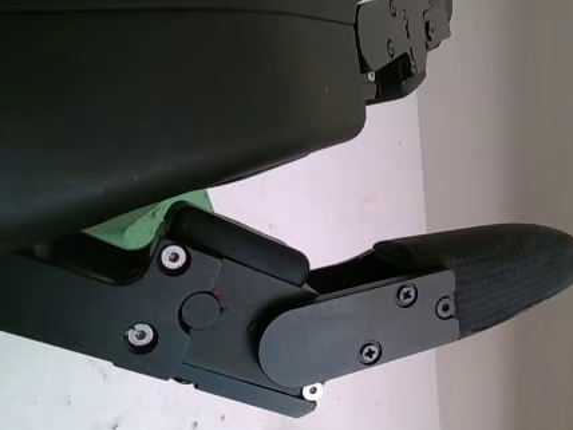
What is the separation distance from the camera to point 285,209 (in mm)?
345

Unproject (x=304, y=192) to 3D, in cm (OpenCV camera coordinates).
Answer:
(1.3, -1.5, 36.4)

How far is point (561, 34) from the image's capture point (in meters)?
0.446

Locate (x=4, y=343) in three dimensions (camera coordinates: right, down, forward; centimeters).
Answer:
(-9.6, 4.4, 18.2)

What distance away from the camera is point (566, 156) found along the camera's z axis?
0.476m

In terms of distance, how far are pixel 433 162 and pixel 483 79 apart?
99mm

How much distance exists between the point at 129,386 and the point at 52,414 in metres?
0.038

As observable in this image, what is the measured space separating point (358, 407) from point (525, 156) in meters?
0.287

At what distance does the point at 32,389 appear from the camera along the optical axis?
0.191 metres

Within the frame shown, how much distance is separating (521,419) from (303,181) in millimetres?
448

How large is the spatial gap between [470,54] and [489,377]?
0.367 metres

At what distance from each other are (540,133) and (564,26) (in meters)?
0.094

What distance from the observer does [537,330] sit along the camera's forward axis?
1.801ft

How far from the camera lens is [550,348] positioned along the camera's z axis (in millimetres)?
547

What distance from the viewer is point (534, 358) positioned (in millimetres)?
561

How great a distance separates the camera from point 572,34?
0.441m

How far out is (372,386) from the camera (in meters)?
0.479

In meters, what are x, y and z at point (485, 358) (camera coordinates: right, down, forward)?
(0.235, 0.169, 0.595)
